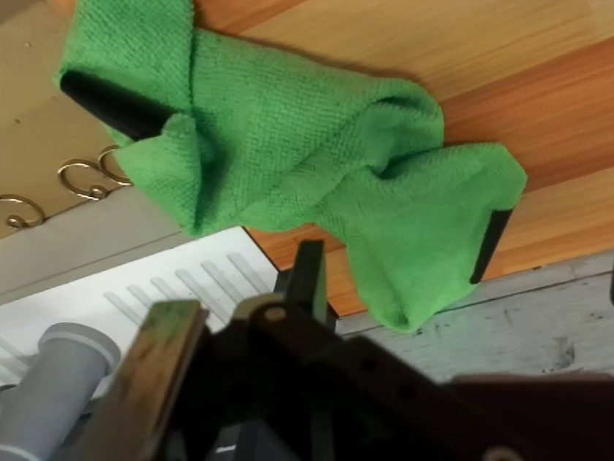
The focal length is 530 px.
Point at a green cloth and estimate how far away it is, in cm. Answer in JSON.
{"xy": [269, 103], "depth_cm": 20.2}
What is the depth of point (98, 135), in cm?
36.9
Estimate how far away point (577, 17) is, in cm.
19.9
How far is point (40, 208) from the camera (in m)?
0.417
